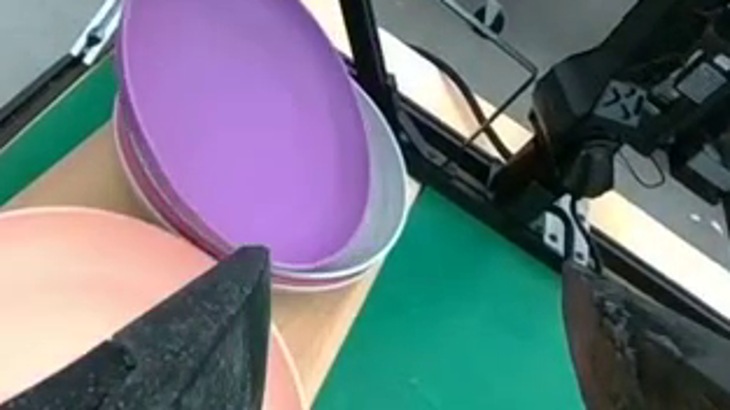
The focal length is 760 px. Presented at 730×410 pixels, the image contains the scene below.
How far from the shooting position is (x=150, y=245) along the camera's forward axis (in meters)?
0.35

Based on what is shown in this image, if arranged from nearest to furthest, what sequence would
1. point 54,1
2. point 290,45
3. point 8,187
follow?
point 8,187 → point 290,45 → point 54,1

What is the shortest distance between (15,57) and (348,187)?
1.30 m

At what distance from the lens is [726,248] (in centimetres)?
274.2

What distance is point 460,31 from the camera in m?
2.58

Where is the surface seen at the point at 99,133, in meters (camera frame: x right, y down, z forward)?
(-0.157, -0.042, 0.437)

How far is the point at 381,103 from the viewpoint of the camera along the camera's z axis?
0.62 metres

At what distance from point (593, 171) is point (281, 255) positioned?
0.32 metres

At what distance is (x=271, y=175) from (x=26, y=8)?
1.42 m

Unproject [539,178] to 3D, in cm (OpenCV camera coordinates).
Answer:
(14.9, -2.4, 65.1)

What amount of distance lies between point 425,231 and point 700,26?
0.26 metres

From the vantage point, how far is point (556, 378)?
1.984 ft

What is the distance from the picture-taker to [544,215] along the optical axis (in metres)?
0.69

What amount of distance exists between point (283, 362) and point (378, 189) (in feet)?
0.53

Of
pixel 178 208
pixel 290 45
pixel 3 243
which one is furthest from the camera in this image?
pixel 290 45

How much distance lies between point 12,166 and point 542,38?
2.66 meters

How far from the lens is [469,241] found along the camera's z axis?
651 mm

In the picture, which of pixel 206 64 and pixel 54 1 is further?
pixel 54 1

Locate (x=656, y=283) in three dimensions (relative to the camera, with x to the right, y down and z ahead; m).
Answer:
(0.275, 0.073, 0.731)

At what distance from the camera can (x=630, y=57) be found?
0.57m

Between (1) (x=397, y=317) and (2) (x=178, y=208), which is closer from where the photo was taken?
(2) (x=178, y=208)

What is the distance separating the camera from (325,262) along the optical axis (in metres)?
0.43
